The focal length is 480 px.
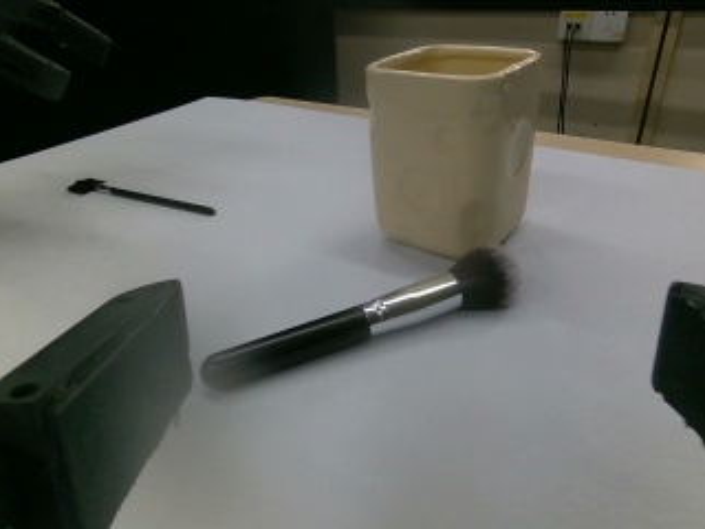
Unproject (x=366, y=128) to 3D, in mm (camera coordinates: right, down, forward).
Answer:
(16, -146, 515)

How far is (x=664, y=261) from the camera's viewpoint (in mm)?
268

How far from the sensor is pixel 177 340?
0.279 feet

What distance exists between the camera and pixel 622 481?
163 mm

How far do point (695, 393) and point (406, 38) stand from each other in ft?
5.442

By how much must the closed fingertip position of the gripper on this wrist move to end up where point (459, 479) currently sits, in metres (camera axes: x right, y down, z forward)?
(0.024, 0.072, 0.060)

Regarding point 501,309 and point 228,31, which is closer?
point 501,309

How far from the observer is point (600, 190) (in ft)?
1.152

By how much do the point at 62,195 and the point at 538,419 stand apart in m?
0.429

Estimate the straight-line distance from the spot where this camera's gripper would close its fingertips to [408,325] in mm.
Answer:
134

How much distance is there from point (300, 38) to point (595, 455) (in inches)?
52.66

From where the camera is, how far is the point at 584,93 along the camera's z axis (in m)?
1.337

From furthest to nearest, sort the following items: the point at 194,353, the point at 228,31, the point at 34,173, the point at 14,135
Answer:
the point at 228,31 > the point at 14,135 > the point at 34,173 > the point at 194,353

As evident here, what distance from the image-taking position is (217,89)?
1.129m

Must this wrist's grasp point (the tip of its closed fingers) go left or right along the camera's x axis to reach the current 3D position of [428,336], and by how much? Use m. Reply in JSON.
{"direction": "right", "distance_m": 0.023}

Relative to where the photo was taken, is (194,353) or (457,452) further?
(194,353)

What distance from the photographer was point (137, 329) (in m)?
0.073

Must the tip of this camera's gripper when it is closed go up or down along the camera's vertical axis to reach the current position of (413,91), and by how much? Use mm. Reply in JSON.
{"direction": "up", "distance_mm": 95}

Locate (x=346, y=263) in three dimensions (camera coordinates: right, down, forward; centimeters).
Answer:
(-0.3, -0.1, 29.8)

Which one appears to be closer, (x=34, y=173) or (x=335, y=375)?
(x=335, y=375)

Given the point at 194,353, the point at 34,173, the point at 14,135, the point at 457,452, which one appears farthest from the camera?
the point at 14,135

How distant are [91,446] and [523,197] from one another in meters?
0.282

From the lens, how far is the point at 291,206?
1.223ft

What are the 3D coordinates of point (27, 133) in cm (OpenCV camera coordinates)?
(-55.5, -22.5, 84.2)

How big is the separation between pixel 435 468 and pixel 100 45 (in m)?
0.411

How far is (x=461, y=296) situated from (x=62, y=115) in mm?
904

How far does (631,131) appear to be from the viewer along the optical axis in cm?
132.3
